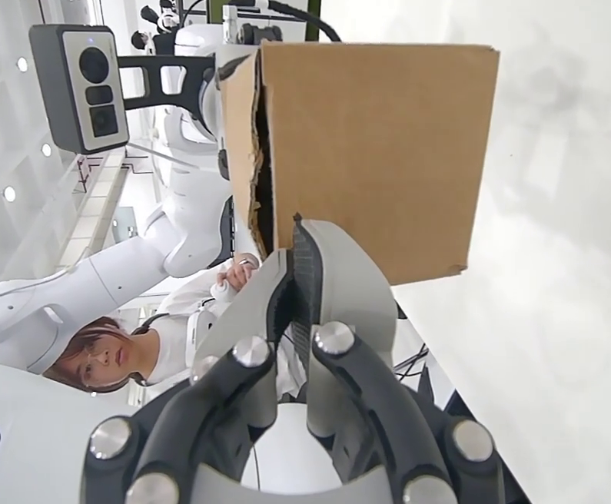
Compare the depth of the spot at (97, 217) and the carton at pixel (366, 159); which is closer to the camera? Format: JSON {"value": "carton at pixel (366, 159)"}
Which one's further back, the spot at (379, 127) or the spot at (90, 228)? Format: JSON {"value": "spot at (90, 228)"}
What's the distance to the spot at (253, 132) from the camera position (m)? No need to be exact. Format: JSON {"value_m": 0.12}
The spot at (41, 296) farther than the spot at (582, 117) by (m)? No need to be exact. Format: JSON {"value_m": 0.30}
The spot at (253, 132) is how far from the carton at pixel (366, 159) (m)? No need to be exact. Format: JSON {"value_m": 0.04}
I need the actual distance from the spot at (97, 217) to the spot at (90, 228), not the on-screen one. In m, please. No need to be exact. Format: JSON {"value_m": 0.21}
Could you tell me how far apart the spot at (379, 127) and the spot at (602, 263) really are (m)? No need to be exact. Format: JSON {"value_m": 0.17}
